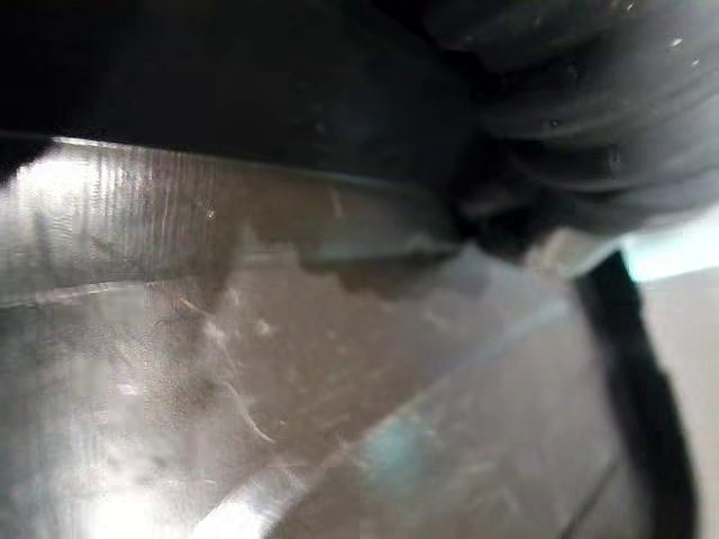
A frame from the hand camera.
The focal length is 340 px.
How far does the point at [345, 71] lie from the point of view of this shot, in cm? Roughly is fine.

Looks like 7 cm.

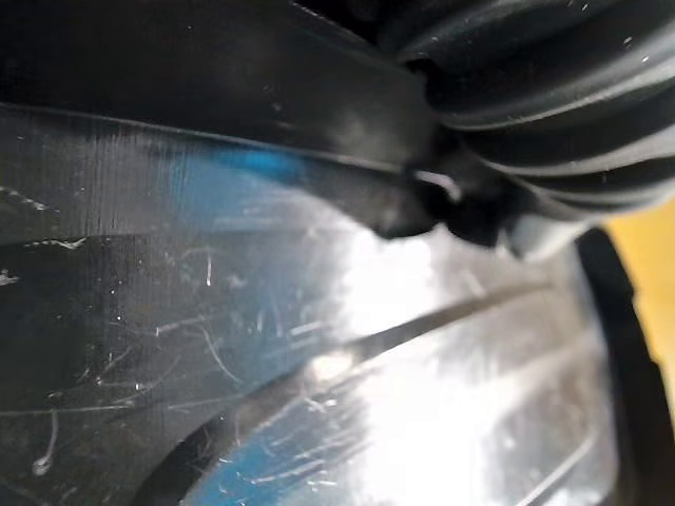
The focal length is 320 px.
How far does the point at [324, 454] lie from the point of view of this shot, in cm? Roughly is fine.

Looks like 9 cm.

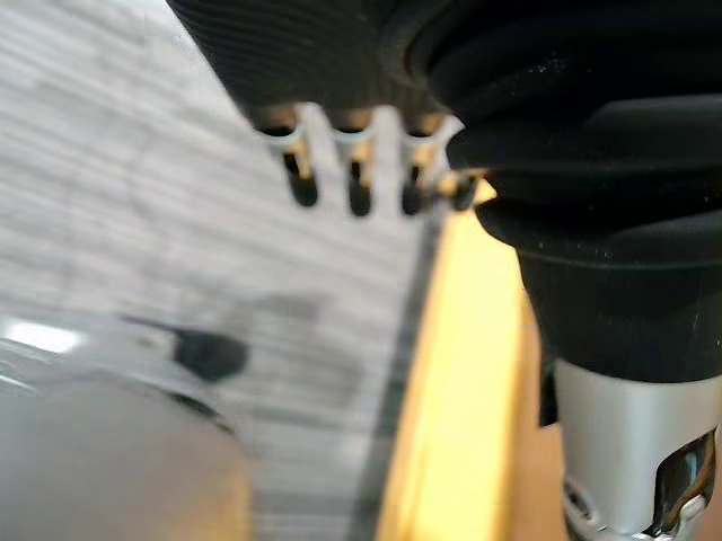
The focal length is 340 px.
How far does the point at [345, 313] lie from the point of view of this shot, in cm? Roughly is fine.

Looks like 64 cm.

